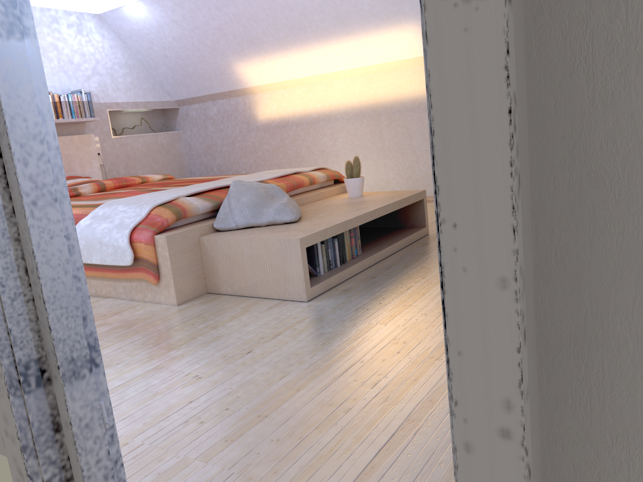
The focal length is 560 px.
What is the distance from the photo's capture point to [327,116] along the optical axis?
5.64m

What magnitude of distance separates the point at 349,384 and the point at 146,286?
1.53 metres

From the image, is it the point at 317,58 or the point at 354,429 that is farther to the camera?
the point at 317,58

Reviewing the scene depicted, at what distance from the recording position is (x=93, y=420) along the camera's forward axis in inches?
46.2

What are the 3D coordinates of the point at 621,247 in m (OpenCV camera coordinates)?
(0.32, 0.01, 0.59)

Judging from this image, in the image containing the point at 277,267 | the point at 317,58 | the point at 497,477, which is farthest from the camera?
the point at 317,58

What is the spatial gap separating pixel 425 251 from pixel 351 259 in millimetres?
501

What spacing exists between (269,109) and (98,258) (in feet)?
11.5

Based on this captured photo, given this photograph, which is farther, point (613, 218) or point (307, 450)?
point (307, 450)

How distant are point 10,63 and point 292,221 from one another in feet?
6.60

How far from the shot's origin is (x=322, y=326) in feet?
7.42

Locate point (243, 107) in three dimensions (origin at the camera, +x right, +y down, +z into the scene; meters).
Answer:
(-0.86, -1.48, 6.19)

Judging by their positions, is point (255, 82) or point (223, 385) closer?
point (223, 385)

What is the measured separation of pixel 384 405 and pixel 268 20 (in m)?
4.39

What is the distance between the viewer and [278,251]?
2.62m

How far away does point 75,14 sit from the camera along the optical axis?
18.3 feet

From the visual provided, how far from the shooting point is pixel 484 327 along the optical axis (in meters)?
0.51

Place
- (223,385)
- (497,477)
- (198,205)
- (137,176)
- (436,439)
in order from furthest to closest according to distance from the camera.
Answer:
1. (137,176)
2. (198,205)
3. (223,385)
4. (436,439)
5. (497,477)

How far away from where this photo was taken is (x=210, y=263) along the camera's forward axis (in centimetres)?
289

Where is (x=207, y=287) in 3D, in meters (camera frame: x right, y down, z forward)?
(-0.60, 0.24, 2.94)

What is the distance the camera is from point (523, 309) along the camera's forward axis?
498mm

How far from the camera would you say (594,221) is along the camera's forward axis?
0.60 meters

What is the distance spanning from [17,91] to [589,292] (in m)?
1.01
